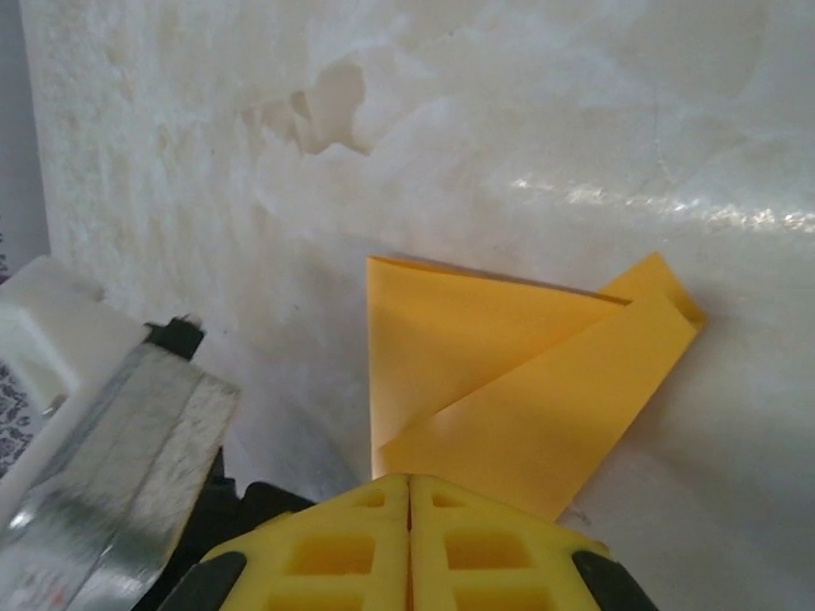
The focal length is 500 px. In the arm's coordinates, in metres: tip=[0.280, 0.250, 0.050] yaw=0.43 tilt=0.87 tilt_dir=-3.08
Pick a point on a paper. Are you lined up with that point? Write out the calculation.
Paper: pixel (507, 385)
Where the gripper would land if it went straight down: (520, 445)
Offset right in the picture: about -0.004 m
Offset up in the picture: about 0.013 m
Picture right, in the arm's axes = (cos(yaw), sin(yaw)) = (cos(0.43), sin(0.43)) = (0.909, 0.417)
Picture up, in the arm's axes = (-sin(yaw), cos(yaw)) = (-0.417, 0.909)
Move = offset right * picture right + offset up * picture up = -0.004 * (0.909, 0.417) + 0.013 * (-0.417, 0.909) = (-0.009, 0.010) m
Target = tip + move = (0.280, 0.250) + (-0.009, 0.010) = (0.271, 0.260) m
Length of the move = sqrt((-0.009)^2 + 0.010^2) = 0.013 m
Lined up (within 0.02 m)? 0.013 < 0.02, so yes
